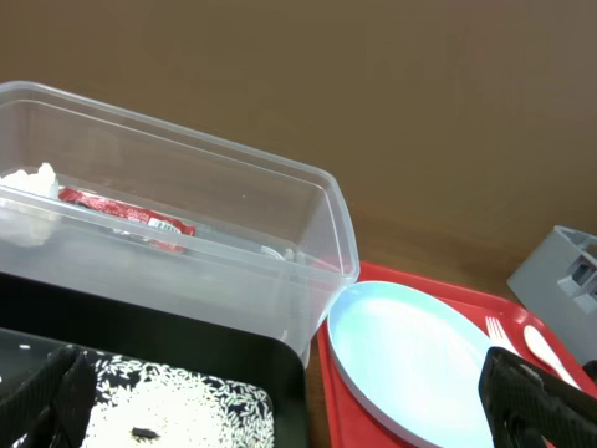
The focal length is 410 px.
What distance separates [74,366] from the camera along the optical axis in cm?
8.6

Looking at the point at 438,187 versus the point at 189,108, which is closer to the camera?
the point at 189,108

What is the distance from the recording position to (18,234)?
242 millimetres

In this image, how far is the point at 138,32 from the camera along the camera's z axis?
51.2cm

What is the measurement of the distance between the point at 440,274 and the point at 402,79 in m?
0.274

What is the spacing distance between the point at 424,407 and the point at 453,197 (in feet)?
1.383

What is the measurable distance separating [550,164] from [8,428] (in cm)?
74.9

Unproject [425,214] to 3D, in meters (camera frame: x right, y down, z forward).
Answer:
(0.213, -0.016, 0.680)

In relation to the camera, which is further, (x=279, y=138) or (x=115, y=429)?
(x=279, y=138)

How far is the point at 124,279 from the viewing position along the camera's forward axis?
10.24 inches

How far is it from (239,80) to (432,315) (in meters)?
0.387

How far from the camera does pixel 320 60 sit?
54.6cm

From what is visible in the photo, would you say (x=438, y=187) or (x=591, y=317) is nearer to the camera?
(x=591, y=317)

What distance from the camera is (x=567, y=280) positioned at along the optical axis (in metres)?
0.497

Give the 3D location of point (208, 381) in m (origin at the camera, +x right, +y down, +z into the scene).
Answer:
(-0.063, 0.110, 0.280)

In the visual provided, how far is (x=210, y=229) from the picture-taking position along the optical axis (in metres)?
0.433

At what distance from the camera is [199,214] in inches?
16.95
